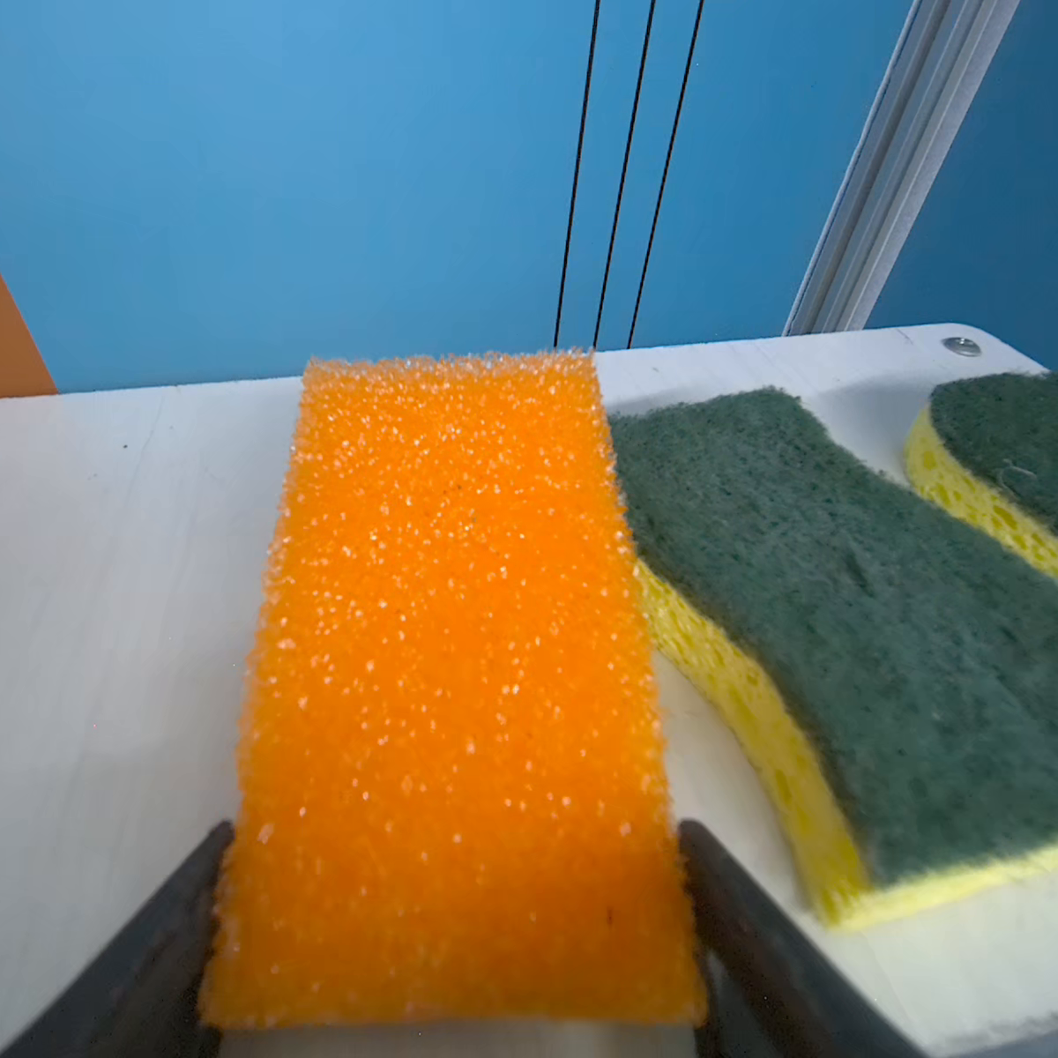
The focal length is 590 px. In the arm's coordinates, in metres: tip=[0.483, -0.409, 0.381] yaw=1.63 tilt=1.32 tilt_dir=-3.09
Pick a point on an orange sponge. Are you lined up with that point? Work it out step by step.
Orange sponge: pixel (450, 642)
Where the gripper would land, going straight down: (453, 862)
Offset right in the image ≈ -0.002 m
Offset up in the image ≈ 0.018 m
Image right, in the arm's axes = (cos(yaw), sin(yaw)) = (cos(1.63), sin(1.63)) = (-0.059, 0.998)
Image up, in the arm's axes = (-sin(yaw), cos(yaw)) = (-0.998, -0.059)
Move = offset right × image right + offset up × image up = -0.002 × (-0.059, 0.998) + 0.018 × (-0.998, -0.059) = (-0.018, -0.003) m
Target = tip + move = (0.483, -0.409) + (-0.018, -0.003) = (0.465, -0.412) m
Distance to move = √((-0.018)² + (-0.003)²) = 0.018 m
Lined up (within 0.02 m)? 0.018 < 0.02, so yes
